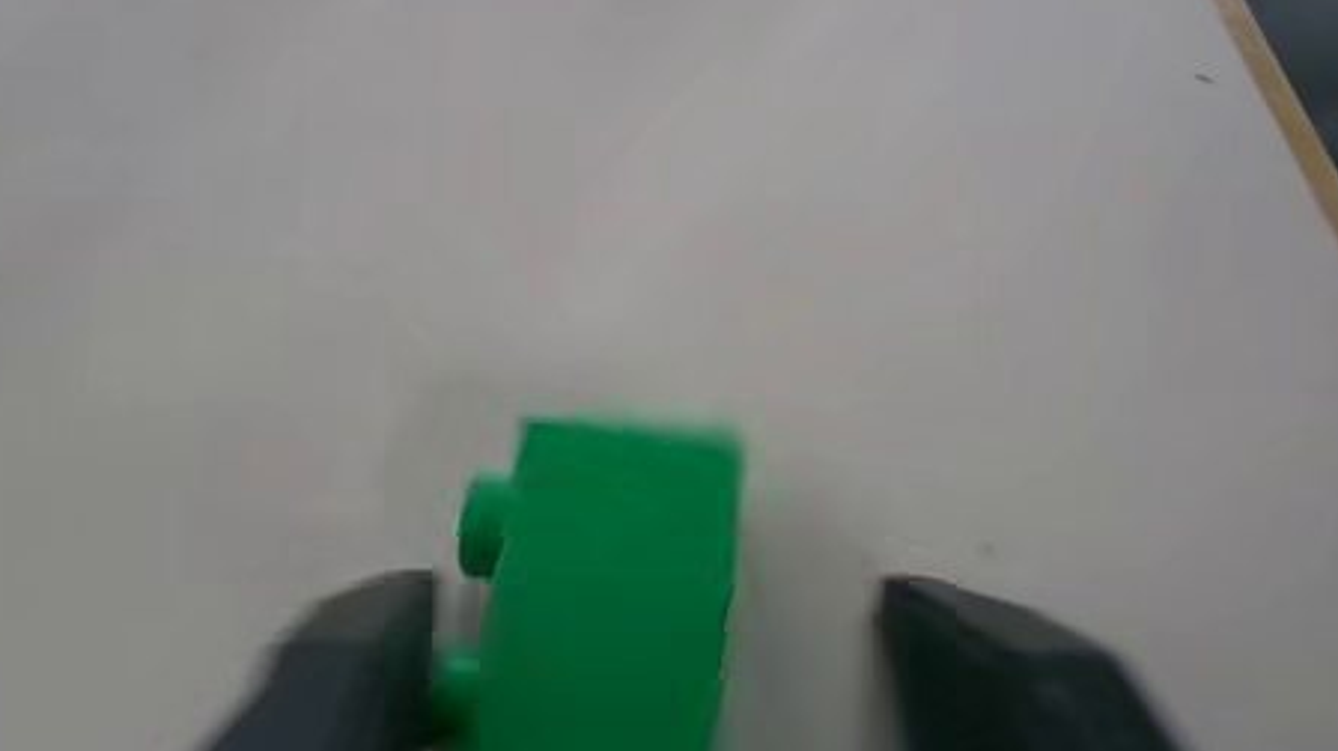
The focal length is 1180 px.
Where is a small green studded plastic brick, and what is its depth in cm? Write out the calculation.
Position in the image: (603, 609)
Edges: (483, 604), (725, 634)
Size in pixels = sqrt((725 - 483)^2 + (634 - 604)^2) = 244 px
Real size ≈ 2.0 cm
Depth = focal length * real size / size in pixels = 1180 * 2.0 / 244 = 9.7 cm
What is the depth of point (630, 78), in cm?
13.5
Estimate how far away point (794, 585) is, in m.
0.10
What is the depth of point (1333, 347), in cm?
11.1
